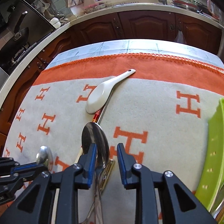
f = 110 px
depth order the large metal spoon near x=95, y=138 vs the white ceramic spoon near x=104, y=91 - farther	white ceramic spoon
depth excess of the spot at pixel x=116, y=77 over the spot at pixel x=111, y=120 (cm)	2.6
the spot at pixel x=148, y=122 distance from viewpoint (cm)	14.0
